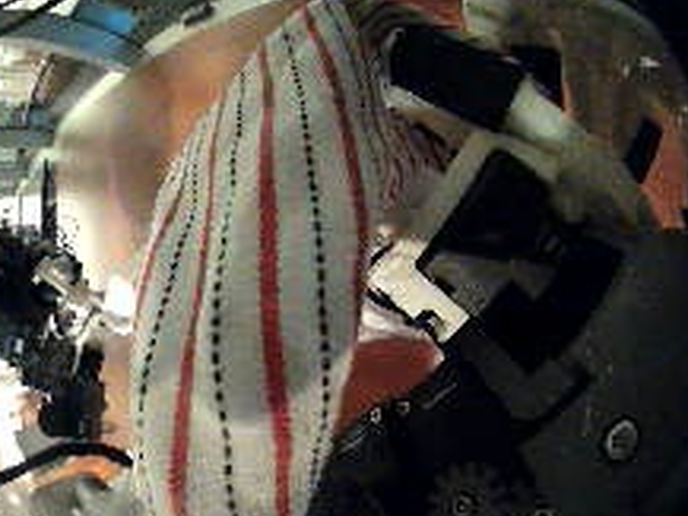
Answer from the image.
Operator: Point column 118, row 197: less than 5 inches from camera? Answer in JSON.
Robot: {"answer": false}
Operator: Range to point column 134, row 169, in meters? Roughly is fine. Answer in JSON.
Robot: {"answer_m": 0.26}
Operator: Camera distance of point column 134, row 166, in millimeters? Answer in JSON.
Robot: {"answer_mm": 262}
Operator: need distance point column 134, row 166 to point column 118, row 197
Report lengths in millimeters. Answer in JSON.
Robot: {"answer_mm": 67}
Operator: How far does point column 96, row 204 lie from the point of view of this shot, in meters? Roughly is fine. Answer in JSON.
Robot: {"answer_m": 0.29}
